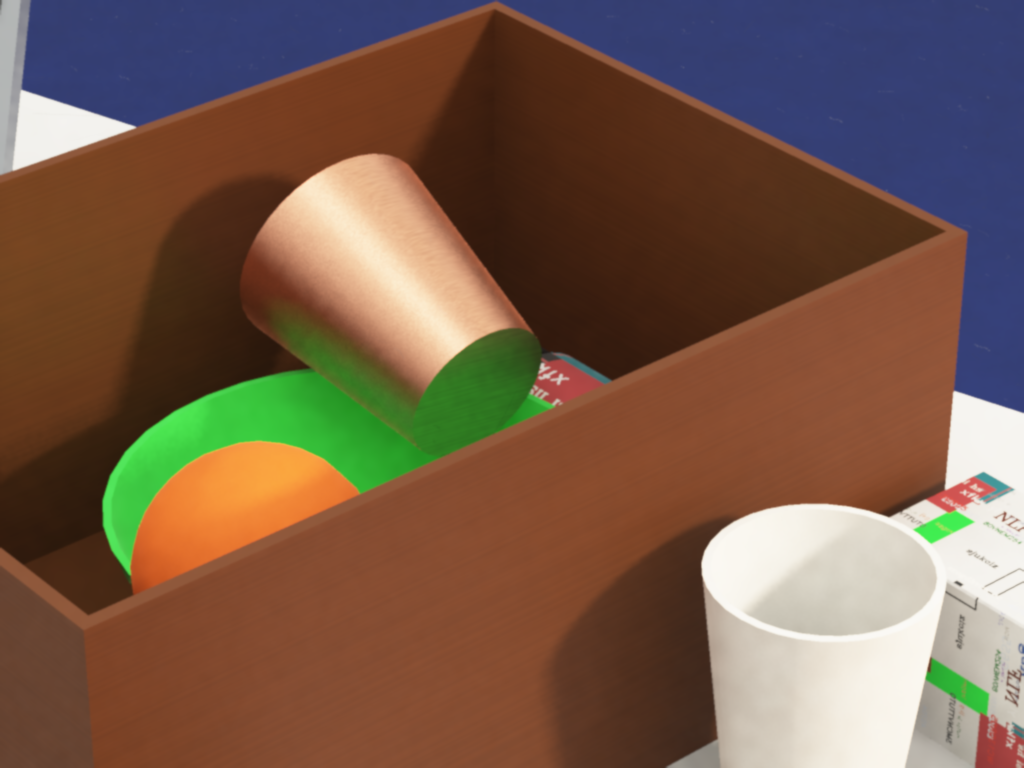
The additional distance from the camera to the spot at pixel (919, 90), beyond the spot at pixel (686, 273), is 1.89 m.
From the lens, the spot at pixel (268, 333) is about 1.26 m away.
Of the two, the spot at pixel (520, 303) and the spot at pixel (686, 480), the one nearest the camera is the spot at pixel (686, 480).
